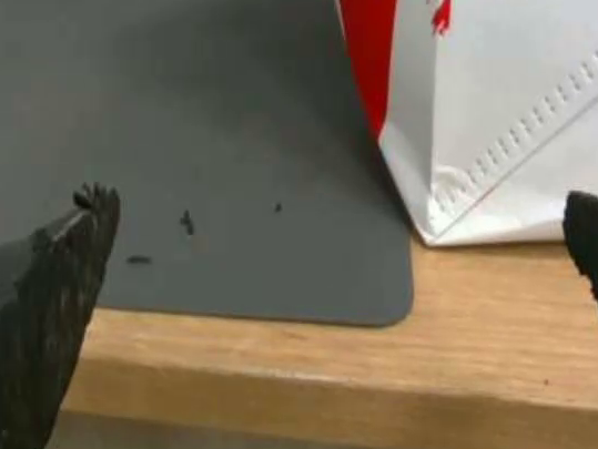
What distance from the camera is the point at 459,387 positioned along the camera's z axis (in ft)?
0.702

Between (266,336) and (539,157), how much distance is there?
0.132 metres

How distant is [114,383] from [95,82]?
219 millimetres

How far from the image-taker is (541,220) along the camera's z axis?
24.4 centimetres

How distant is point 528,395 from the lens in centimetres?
21.0

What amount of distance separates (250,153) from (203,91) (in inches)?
3.14

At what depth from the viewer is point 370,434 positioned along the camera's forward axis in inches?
9.00

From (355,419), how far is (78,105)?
0.255m

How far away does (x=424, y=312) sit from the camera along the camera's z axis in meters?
0.239

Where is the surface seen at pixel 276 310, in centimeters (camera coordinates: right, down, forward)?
(-1.0, 2.8, 23.5)

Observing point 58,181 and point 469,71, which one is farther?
point 58,181

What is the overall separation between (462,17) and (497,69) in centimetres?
2.3

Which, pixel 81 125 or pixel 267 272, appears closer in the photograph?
pixel 267 272

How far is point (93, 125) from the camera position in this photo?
0.347 m

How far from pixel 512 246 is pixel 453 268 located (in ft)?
0.111

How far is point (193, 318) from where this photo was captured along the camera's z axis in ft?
0.775

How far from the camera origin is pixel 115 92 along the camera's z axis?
0.381 metres

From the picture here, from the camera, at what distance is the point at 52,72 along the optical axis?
0.408 m

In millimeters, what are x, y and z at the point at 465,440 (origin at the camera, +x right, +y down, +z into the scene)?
(68, 67, 223)

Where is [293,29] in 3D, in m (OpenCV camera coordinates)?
(-0.005, -0.125, 0.458)

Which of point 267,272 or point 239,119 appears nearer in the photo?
point 267,272
